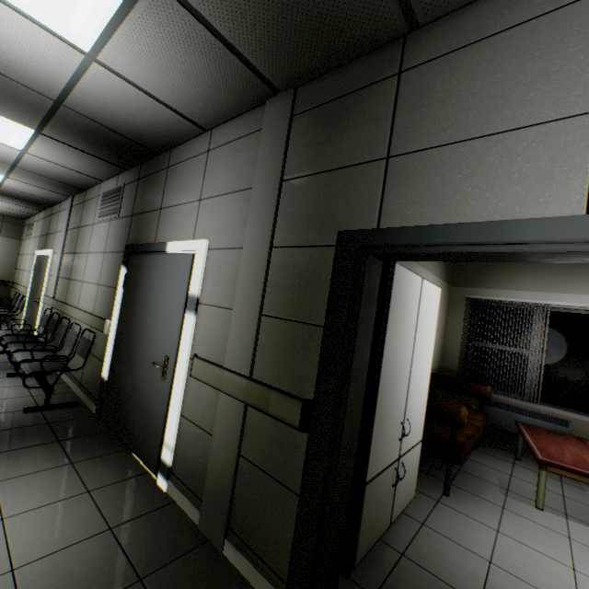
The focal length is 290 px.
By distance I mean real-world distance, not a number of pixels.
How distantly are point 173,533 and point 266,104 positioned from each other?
10.7 feet

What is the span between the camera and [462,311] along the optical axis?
18.7 feet

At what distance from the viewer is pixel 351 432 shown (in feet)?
5.39

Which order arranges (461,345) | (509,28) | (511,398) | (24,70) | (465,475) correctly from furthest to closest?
(461,345) > (511,398) > (465,475) > (24,70) > (509,28)

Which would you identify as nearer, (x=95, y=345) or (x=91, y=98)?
(x=91, y=98)

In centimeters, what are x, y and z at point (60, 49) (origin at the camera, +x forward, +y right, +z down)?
(211, -168, -176)

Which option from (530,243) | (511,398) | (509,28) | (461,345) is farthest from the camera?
(461,345)

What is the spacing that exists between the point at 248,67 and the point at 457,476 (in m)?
4.66

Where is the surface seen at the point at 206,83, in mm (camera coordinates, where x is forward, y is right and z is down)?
(2232, -666, -1601)

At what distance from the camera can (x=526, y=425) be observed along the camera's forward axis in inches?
168

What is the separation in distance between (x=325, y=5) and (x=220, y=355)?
2266mm

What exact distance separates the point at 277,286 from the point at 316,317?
40 centimetres

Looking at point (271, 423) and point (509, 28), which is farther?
point (271, 423)

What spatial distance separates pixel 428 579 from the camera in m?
2.03

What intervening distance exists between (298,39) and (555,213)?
5.49ft

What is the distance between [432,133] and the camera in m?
1.48

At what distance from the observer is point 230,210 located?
2.49 meters

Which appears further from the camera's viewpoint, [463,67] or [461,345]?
[461,345]

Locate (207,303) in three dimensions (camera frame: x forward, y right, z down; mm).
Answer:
(2529, -747, 75)

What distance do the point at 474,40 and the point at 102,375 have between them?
15.1 ft

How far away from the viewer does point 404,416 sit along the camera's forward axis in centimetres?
240

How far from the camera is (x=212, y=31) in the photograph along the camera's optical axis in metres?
1.81

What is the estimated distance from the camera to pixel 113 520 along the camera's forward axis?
212 cm
